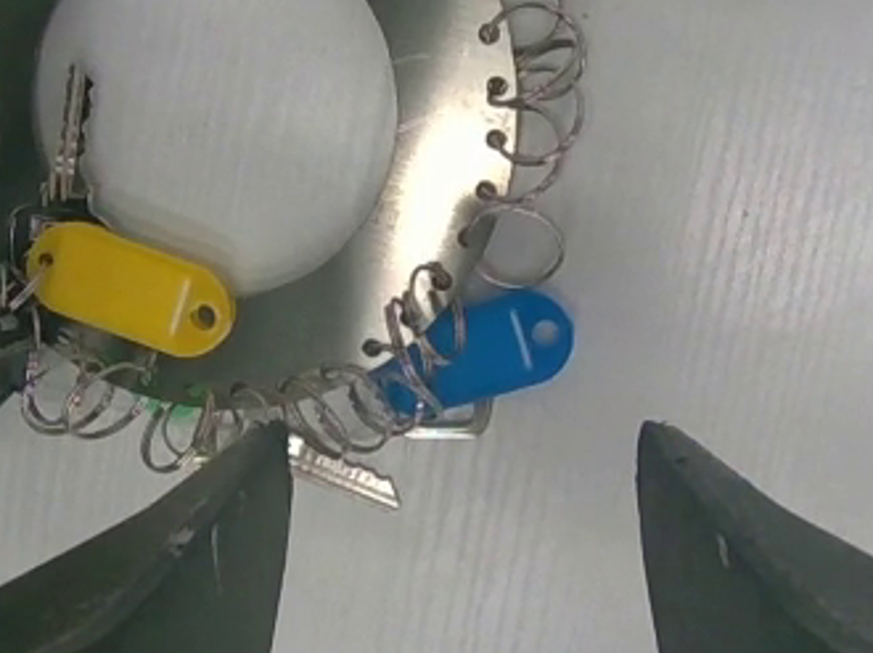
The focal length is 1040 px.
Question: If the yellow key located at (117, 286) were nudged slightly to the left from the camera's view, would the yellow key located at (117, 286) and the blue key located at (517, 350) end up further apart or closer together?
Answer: further apart

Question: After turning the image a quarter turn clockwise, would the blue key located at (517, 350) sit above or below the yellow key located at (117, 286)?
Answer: below

